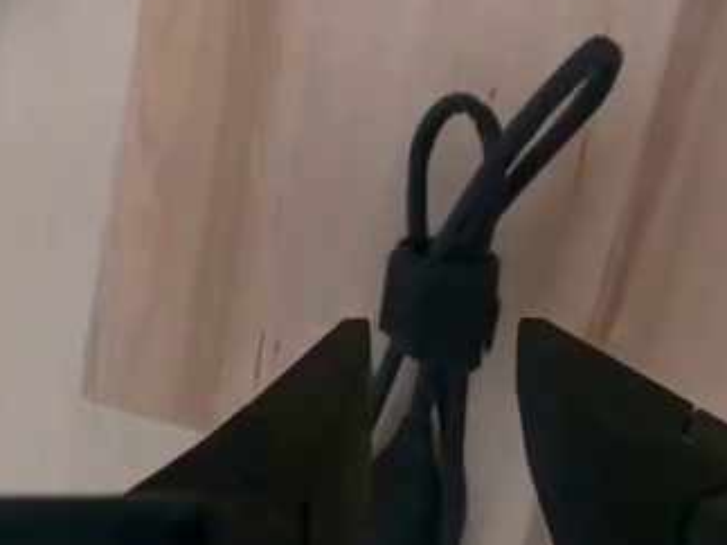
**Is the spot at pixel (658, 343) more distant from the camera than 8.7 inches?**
no

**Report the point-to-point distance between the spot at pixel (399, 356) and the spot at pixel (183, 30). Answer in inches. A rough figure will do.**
3

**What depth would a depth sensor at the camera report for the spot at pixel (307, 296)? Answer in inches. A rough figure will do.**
5

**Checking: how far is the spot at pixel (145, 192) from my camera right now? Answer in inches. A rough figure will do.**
5

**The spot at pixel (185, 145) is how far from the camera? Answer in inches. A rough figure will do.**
5

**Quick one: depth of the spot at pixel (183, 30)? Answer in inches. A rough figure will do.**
5

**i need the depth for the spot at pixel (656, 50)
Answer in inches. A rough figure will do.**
5

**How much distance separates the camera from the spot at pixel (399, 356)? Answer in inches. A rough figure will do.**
5

